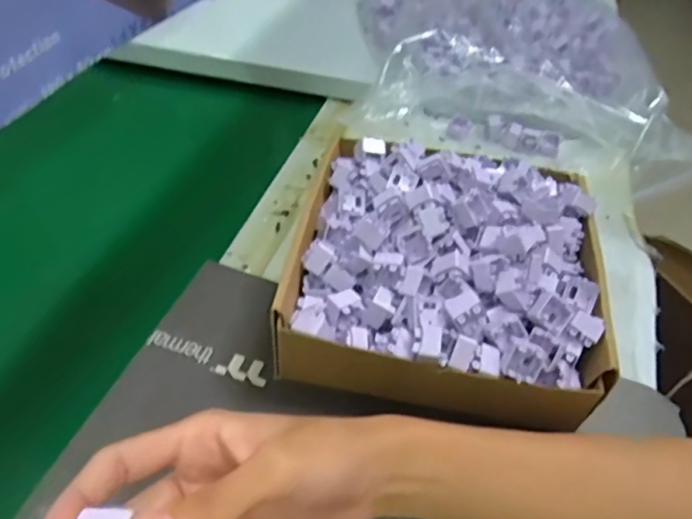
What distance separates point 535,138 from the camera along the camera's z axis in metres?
0.608

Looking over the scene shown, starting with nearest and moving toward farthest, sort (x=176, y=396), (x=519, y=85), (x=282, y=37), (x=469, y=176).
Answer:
(x=176, y=396) → (x=469, y=176) → (x=519, y=85) → (x=282, y=37)

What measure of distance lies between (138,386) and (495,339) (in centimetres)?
22.2

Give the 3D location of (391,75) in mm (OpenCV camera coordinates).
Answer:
(42, -172, 553)

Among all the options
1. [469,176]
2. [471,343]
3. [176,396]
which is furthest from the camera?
[469,176]

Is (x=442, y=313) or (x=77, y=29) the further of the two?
(x=442, y=313)

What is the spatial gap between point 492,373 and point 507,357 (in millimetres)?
15

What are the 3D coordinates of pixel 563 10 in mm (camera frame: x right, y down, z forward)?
(264, -302, 703)

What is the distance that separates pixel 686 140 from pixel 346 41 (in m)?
0.663

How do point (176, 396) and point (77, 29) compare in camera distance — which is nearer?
point (77, 29)

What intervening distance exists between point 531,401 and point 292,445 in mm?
163

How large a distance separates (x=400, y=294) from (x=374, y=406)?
0.258 feet

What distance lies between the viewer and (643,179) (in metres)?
0.565

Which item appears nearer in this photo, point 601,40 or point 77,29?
point 77,29

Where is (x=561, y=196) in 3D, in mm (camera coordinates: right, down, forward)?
(159, -46, 427)

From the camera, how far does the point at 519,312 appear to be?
361mm

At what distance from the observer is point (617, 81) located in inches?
24.70

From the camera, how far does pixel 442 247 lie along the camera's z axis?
387 mm

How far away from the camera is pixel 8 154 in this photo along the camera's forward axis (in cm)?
63.4

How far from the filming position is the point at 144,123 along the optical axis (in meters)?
0.700

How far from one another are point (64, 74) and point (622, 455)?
31.0 cm

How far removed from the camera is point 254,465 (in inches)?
9.43

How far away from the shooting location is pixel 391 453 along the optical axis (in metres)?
0.282
